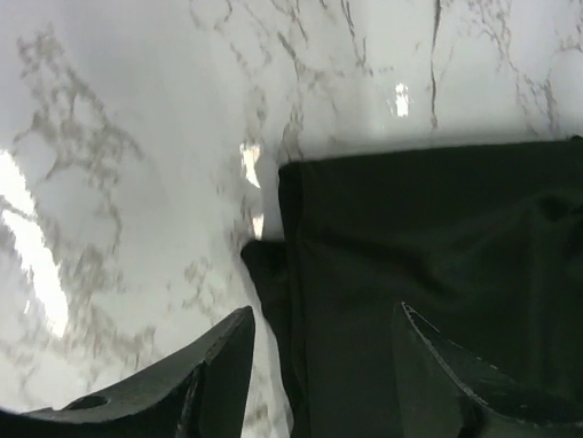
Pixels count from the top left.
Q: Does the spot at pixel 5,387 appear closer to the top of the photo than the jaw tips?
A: no
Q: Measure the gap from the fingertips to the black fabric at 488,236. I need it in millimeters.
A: 106
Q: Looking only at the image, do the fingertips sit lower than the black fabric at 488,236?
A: yes
